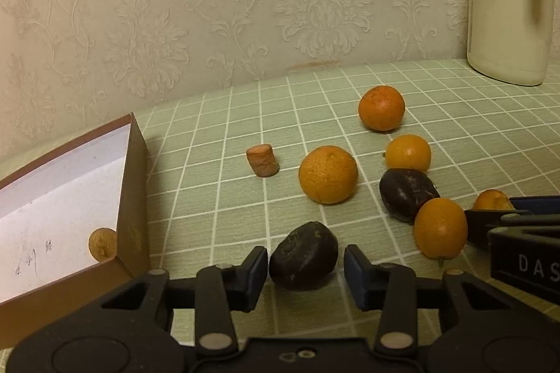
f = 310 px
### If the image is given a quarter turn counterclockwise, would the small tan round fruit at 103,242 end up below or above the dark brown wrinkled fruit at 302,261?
below

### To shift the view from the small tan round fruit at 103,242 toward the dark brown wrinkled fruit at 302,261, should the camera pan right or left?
right

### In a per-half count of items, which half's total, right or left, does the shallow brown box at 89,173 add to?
left

